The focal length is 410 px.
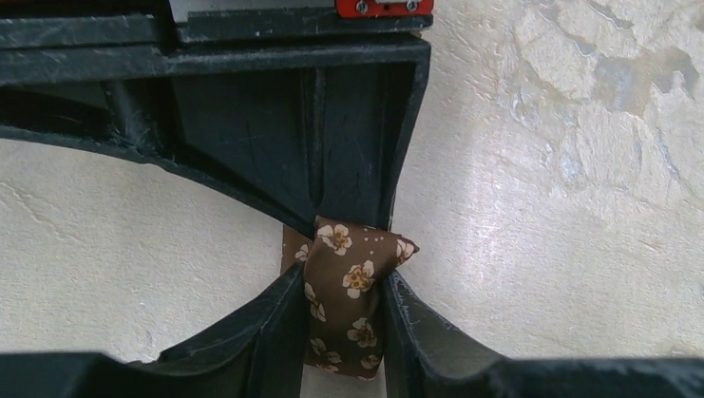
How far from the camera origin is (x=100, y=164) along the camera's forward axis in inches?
6.30

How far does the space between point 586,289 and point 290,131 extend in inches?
5.33

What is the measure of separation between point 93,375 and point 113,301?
137 millimetres

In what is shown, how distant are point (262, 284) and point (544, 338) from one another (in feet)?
0.37

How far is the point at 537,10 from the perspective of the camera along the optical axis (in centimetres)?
17.5

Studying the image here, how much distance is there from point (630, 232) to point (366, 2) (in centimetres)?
15.0

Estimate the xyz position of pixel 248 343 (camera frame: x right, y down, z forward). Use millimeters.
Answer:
(-20, 28, 80)

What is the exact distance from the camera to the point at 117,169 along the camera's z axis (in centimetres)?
16.0

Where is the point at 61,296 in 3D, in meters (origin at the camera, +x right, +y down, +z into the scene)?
(-0.108, 0.036, 0.153)

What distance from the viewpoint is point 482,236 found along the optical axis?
16.1 cm

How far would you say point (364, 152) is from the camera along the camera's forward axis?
0.11 metres

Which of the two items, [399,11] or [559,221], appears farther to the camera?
[559,221]

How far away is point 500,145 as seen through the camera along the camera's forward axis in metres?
0.17

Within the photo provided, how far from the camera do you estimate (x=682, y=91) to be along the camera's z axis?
0.17 m

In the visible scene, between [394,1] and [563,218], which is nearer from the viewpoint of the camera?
[394,1]

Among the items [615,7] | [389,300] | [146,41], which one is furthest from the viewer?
[615,7]

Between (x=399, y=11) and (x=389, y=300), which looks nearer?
(x=399, y=11)

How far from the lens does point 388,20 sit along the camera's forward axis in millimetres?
80

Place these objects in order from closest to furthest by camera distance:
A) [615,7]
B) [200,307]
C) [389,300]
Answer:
[389,300] → [200,307] → [615,7]

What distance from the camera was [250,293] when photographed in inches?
6.12

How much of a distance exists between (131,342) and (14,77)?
11.6 cm

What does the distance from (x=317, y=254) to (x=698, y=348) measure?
0.16m

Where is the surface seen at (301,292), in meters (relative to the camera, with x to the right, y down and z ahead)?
(-0.015, 0.028, 0.125)
